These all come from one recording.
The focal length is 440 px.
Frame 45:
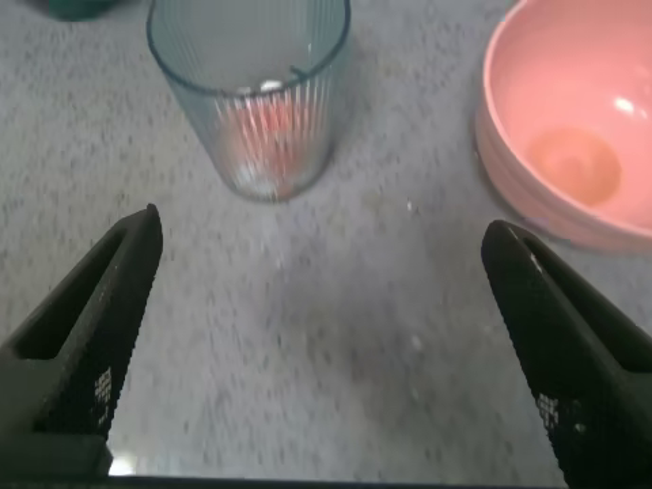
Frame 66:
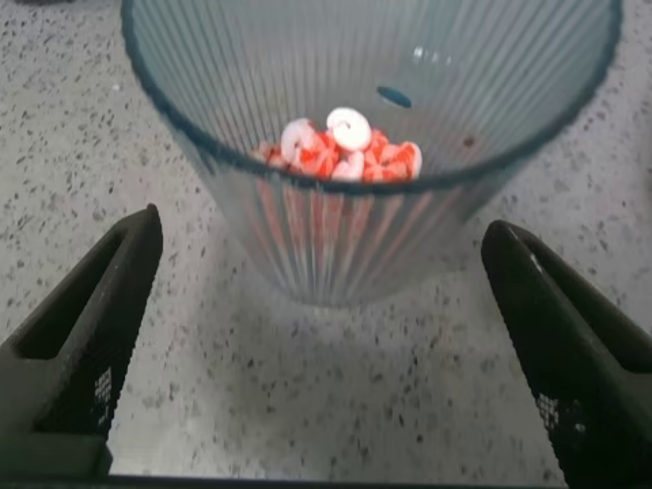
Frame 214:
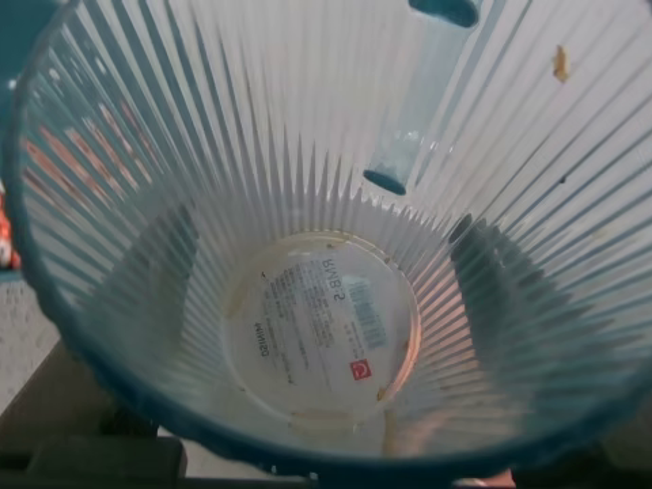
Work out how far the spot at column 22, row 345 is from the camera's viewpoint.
About 28.1 centimetres.
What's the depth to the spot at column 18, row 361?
About 27.6 centimetres.
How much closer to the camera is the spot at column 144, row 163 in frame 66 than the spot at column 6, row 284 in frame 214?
10.7 centimetres.
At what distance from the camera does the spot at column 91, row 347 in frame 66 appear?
About 7.8 centimetres.
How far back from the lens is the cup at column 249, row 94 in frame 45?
About 16.5 centimetres.
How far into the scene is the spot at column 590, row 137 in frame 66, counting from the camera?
About 19.6 centimetres.
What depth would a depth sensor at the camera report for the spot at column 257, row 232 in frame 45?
About 25.9 centimetres.
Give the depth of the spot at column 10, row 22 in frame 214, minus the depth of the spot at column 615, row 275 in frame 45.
4.4 centimetres.
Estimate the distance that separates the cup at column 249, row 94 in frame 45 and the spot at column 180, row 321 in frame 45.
About 13.5 centimetres.
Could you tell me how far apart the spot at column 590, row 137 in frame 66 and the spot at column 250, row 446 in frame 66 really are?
About 18.4 centimetres.
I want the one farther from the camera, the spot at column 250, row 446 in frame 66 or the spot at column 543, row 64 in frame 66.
The spot at column 250, row 446 in frame 66.
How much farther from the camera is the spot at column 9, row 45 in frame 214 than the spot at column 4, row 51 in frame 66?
10.7 centimetres.
